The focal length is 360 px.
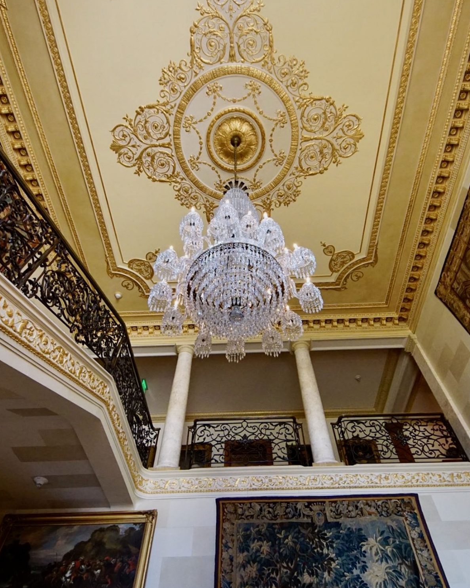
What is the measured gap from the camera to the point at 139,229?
586cm

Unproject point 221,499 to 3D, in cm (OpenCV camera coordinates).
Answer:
(-14, 218, 374)

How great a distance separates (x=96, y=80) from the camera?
4.58 m

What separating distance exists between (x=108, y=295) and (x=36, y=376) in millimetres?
4456

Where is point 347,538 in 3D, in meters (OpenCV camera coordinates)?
(1.11, 2.41, 3.46)

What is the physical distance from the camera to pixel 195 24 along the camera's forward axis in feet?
14.2

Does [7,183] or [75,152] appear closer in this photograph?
[7,183]

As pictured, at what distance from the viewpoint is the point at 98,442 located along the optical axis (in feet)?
10.00

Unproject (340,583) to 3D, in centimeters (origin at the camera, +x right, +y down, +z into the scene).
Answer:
(96, 263, 318)

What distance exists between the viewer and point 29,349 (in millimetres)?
2142

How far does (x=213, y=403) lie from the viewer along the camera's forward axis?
24.9 ft

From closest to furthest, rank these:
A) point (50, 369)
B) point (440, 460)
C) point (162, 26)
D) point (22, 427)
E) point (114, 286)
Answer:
point (50, 369) < point (22, 427) < point (162, 26) < point (440, 460) < point (114, 286)

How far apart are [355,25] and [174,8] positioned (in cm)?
213

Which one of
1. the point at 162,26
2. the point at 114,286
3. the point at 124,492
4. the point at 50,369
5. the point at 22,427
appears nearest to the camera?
the point at 50,369

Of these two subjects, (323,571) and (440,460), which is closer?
(323,571)

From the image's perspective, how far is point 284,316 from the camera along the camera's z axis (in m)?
3.89

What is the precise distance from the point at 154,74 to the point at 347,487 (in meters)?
5.51

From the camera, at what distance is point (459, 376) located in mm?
4888

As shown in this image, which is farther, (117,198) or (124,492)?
(117,198)

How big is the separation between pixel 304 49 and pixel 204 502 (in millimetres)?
5463

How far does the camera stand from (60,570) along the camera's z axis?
329 cm

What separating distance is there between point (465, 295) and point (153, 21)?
5202 mm

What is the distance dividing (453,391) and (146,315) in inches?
203
